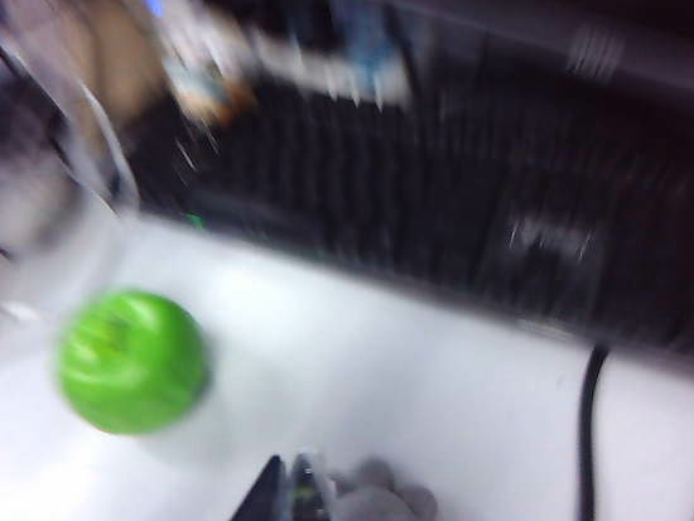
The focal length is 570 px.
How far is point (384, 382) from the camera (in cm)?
35.7
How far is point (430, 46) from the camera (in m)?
0.472
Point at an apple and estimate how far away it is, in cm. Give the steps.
Pixel: (131, 361)
Edge pixels: (57, 362), (207, 362)
Size in the image = 207 - 57 = 150 px
Physical size ≈ 8.1 cm
Depth = focal length × physical size / size in the image = 570 × 8.1 / 150 = 30.8 cm
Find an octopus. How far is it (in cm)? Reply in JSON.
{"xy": [380, 515], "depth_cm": 27.6}
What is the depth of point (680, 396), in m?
0.330
